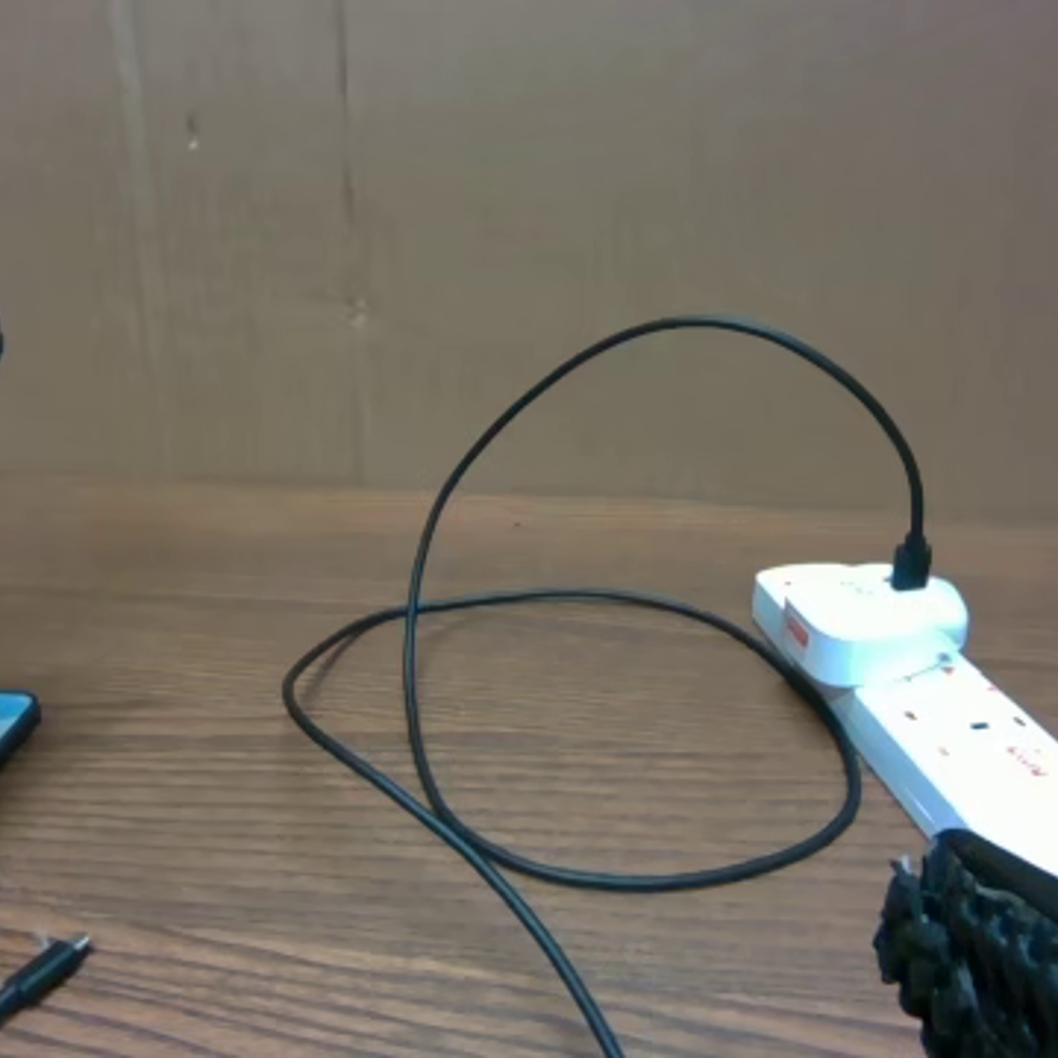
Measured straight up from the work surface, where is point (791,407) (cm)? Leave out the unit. 6
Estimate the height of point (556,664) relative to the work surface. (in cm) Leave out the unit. 0
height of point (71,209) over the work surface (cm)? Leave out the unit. 18
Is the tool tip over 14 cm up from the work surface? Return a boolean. True.
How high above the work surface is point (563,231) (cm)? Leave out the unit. 17
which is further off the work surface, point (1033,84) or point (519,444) point (1033,84)
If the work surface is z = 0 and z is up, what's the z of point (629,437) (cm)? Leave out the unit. 4
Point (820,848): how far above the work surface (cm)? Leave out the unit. 0
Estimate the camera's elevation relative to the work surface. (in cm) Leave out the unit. 25
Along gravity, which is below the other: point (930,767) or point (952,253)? point (930,767)
